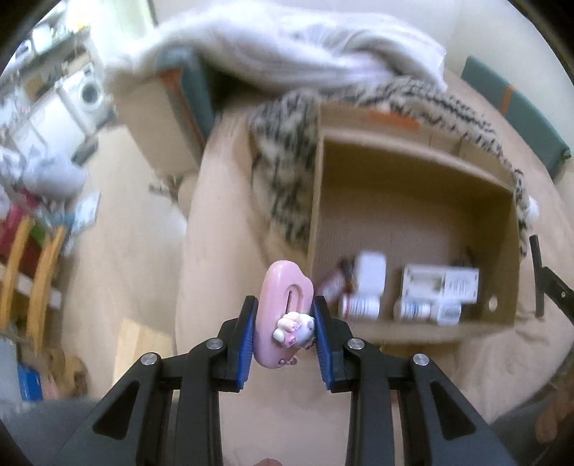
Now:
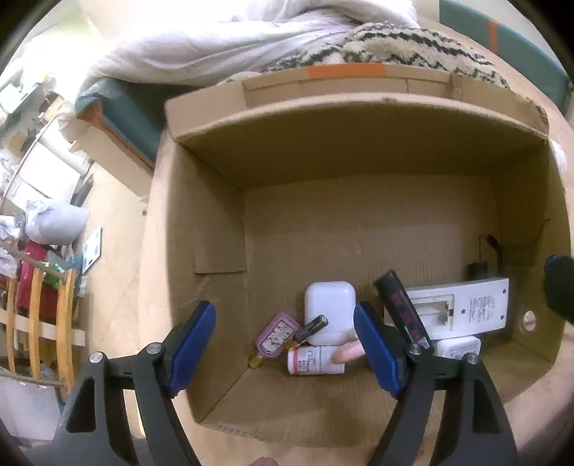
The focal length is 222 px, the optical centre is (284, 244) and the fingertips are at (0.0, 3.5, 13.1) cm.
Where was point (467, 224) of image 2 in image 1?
[454, 236]
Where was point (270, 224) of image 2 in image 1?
[336, 212]
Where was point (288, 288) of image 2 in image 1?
[343, 256]
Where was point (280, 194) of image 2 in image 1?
[345, 194]
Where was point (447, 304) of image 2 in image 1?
[441, 280]
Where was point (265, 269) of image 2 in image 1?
[329, 240]
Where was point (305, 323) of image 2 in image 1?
[355, 279]
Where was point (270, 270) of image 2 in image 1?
[332, 242]
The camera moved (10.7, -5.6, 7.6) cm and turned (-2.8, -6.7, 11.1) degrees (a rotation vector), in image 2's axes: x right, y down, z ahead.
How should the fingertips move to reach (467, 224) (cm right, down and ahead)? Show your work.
Same point in image 1: (454, 236)
Lens distortion: too large to triangulate
Depth ≈ 16.2 cm
Right of the camera ≈ 17.9 cm
Down from the camera ≈ -1.9 cm
From the fingertips = (right, down, depth) − fingertips = (17.9, -1.9, 16.2) − (0.0, 3.5, 13.1) = (17.9, -5.4, 3.1) cm
Would closing now pinch that exact spot? no
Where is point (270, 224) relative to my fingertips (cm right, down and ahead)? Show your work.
Same point in image 1: (336, 212)
Lens distortion: small
Without the rotation = (336, 212) rotated by (2.8, 6.7, -11.1) degrees = (356, 187)
Shift in x = 356 − 270 = 86 px
Pixels from centre = 356 − 284 = 72 px
Depth = (focal length × move right − pixels from centre × move ahead) / shift = (222 × 10.7 − 72 × 7.6) / 86 = (2375.4 − 547.2) / 86 = 1828.2 / 86 = 21.3 cm
Right of the camera = (x − centre x) × depth / focal length = (270 − 284) × 21.3 / 222 = -1.3 cm
Down from the camera = (y − centre y) × depth / focal length = (224 − 244) × 21.3 / 222 = -1.9 cm
From the fingertips = (right, down, depth) − fingertips = (-1.3, -1.9, 21.3) − (0.0, 3.5, 13.1) = (-1.3, -5.4, 8.2) cm
Would closing now pinch that exact spot? no
